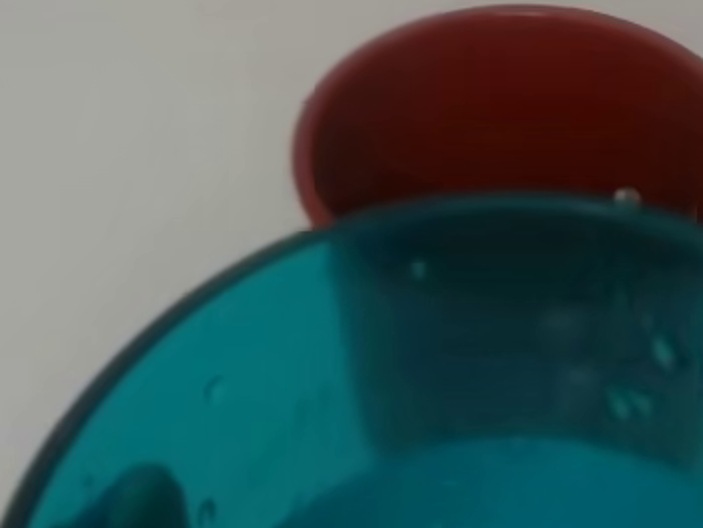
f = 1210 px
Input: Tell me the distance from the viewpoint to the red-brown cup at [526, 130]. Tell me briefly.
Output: The camera is separated from the red-brown cup at [526, 130] by 257 mm.
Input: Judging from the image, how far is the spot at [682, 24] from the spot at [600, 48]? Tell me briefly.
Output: distance from the spot at [682, 24] to the spot at [600, 48] is roughly 151 mm
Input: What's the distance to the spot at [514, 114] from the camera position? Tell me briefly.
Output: In camera coordinates, the spot at [514, 114] has a depth of 255 mm.
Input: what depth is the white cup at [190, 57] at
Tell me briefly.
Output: I don't see any white cup in this image.
